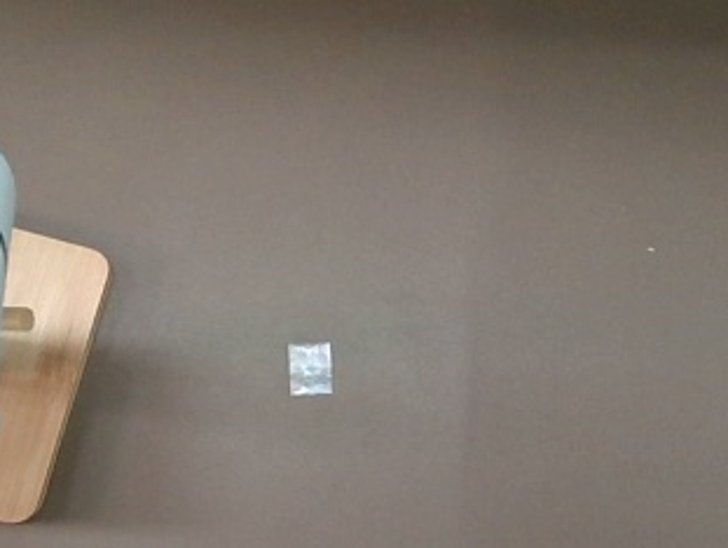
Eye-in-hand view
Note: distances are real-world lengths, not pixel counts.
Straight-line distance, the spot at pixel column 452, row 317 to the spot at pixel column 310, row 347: 8.6 cm.
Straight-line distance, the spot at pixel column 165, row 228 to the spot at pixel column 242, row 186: 5.2 cm.
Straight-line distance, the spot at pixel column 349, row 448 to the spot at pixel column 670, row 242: 23.1 cm.
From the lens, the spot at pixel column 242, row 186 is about 54.2 cm away.
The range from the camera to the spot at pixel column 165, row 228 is 53.1 cm.
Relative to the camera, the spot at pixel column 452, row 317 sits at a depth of 53.9 cm.
